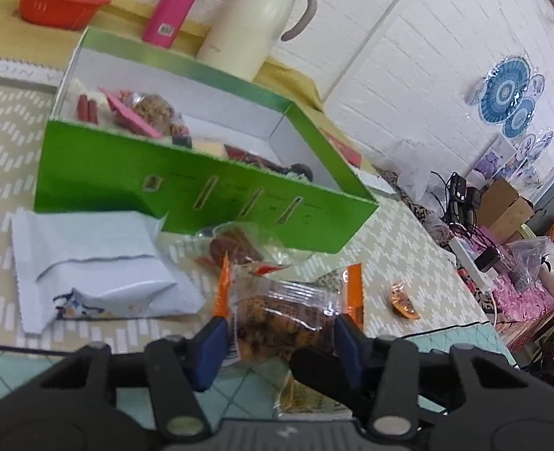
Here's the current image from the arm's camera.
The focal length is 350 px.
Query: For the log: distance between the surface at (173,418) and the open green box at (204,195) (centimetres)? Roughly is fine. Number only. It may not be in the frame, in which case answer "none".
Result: 18
